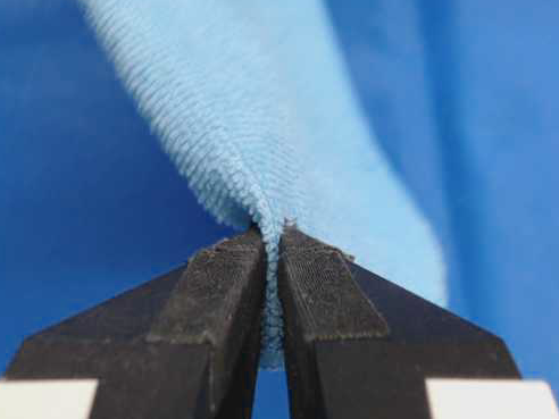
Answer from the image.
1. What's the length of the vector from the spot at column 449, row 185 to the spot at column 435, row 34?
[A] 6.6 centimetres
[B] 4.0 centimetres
A
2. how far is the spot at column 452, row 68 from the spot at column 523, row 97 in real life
3.3 centimetres.
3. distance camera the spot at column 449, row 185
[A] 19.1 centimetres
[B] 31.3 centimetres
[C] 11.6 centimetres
B
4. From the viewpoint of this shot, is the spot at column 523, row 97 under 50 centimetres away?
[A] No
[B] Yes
B
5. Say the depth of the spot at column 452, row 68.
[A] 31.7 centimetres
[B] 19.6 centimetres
A
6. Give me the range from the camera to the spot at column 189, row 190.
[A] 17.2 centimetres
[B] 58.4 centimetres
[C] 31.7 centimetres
C
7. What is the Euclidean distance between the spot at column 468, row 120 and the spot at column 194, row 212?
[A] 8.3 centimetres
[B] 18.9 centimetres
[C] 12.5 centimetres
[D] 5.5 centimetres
C
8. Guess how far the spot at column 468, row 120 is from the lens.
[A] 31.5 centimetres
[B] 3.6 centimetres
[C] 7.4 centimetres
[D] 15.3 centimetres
A
